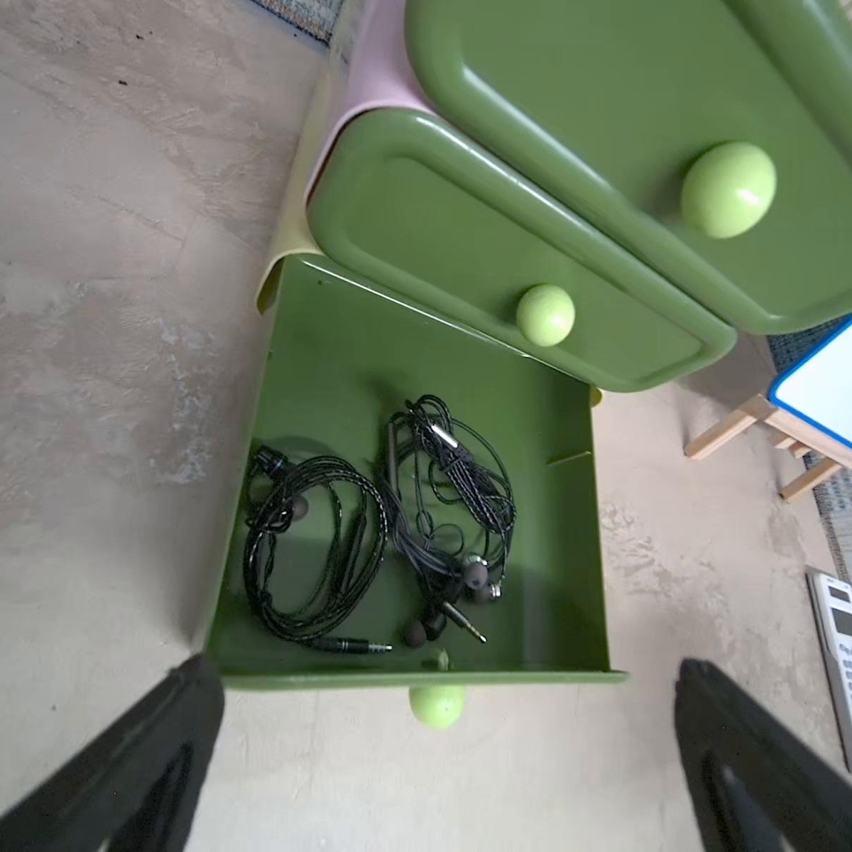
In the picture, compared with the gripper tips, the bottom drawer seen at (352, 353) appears higher.
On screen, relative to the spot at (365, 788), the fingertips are higher.
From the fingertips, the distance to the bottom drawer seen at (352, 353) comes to 19.6 centimeters.
